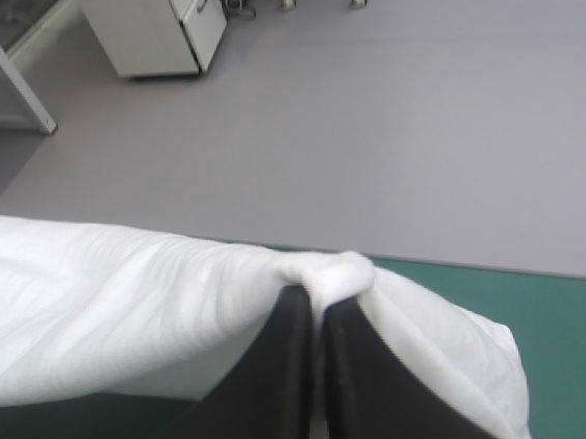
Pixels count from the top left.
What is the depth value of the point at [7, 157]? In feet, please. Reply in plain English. Roughly 7.0 feet.
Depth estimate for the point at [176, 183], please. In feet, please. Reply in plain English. Close to 6.0 feet.
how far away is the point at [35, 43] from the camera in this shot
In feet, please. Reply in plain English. I'd estimate 9.0 feet.
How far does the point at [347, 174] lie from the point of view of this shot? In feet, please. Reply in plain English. Approximately 5.6 feet.
